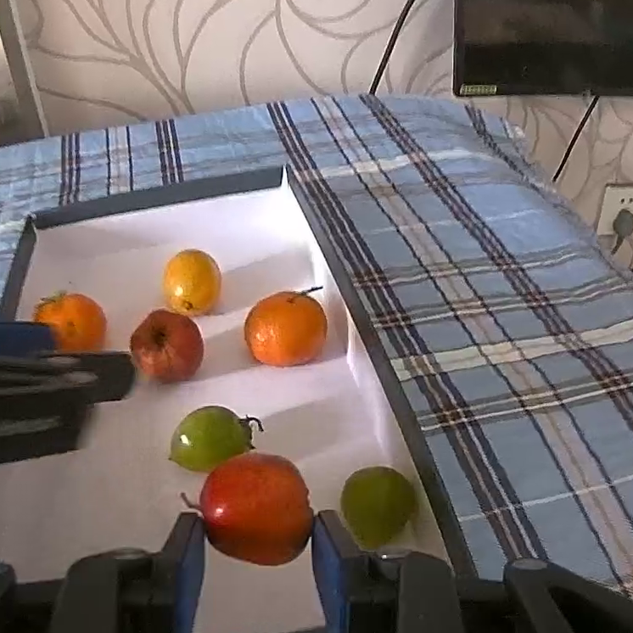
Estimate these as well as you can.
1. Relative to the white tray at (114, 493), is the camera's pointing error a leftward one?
no
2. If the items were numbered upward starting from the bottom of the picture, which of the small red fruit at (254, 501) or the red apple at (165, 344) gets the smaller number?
the small red fruit
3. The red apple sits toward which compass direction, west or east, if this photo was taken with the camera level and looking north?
west
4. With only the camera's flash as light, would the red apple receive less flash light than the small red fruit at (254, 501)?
yes
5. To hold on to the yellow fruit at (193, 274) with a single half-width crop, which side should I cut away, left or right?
right
